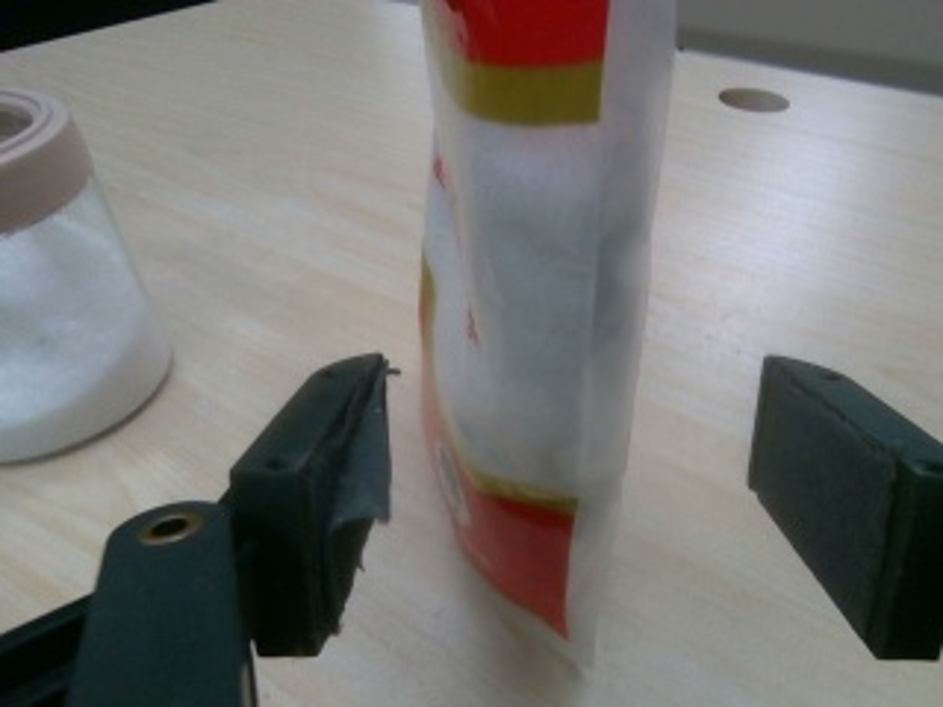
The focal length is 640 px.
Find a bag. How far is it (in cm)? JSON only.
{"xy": [523, 466], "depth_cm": 11.3}
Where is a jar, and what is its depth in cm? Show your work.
Pixel: (27, 346)
Edge pixels: (29, 92), (29, 458)
Size in the image = 458 - 92 = 366 px
Actual size ≈ 11.1 cm
Distance = focal length × actual size / size in the image = 640 × 11.1 / 366 = 19.4 cm
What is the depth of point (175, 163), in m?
0.37
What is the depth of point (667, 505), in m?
0.19
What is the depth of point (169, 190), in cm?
34.6
